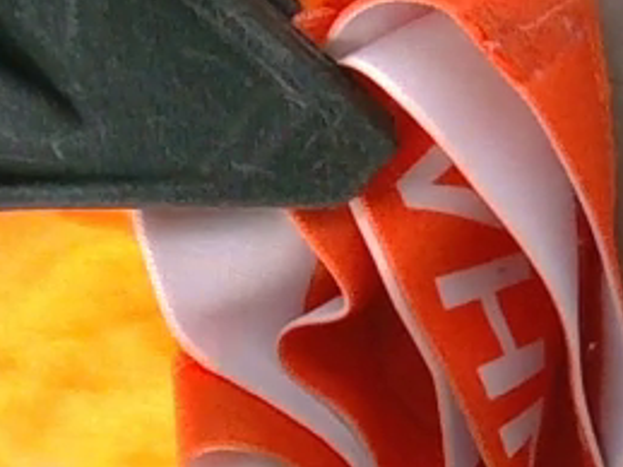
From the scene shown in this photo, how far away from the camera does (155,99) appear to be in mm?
124

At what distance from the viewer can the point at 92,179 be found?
127 millimetres

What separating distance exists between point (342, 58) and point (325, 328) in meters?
0.034

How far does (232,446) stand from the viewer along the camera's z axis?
0.124 metres

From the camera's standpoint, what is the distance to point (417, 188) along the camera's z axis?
12.7cm

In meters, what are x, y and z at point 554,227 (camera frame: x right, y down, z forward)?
(0.028, -0.001, 0.117)

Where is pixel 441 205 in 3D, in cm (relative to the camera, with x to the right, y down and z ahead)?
(1.6, -0.3, 12.7)

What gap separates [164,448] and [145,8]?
8.7cm

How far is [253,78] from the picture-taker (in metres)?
0.123

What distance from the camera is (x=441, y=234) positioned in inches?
4.96

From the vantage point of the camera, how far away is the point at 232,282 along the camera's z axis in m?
0.133

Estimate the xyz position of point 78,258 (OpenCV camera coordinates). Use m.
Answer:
(-0.035, 0.004, 0.172)

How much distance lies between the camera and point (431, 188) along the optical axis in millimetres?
127

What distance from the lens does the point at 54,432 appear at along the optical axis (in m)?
0.195
